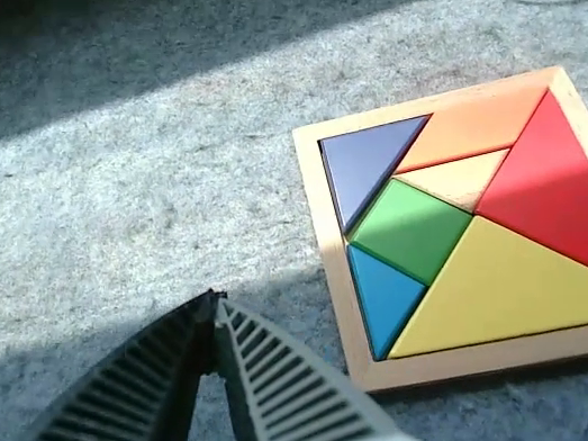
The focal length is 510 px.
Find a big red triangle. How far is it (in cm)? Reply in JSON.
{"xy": [549, 176], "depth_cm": 21.0}
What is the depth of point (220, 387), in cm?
20.6
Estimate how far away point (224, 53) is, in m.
0.291
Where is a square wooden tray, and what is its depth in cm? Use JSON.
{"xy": [322, 233], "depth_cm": 21.9}
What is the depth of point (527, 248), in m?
0.198
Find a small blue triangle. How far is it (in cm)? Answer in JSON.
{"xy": [383, 299], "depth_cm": 20.0}
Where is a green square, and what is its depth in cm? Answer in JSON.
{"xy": [413, 230], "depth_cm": 21.0}
